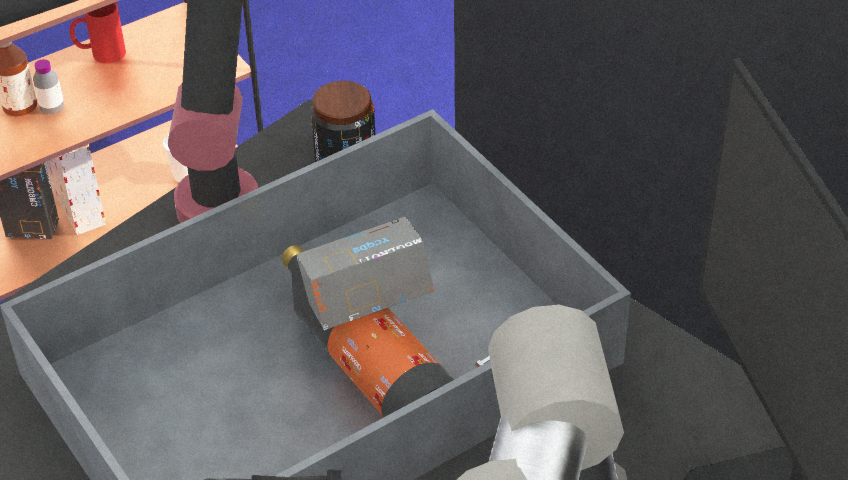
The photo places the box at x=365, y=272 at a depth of 1.84 m.
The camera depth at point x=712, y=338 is 2.47 m.
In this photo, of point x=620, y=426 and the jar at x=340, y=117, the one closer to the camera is point x=620, y=426.
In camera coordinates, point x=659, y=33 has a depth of 2.19 m.
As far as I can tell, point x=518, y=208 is 1.98 m from the camera.
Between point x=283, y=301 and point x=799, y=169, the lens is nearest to point x=799, y=169.
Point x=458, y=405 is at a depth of 1.78 m.
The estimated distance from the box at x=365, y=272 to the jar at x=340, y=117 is 0.33 m.
